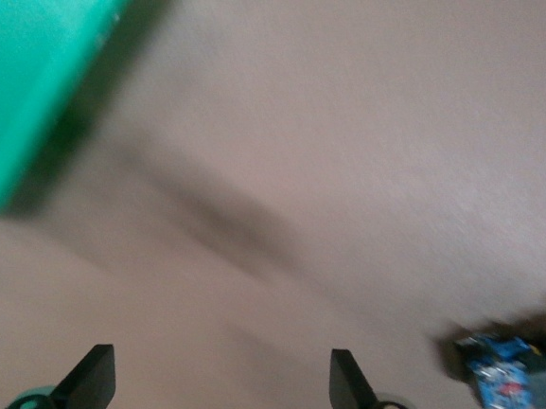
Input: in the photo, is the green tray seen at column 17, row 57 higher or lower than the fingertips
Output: higher
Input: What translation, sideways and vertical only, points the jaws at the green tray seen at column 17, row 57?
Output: left 11.5 centimetres / up 15.4 centimetres
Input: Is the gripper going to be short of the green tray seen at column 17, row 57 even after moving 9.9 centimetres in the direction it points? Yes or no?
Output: no
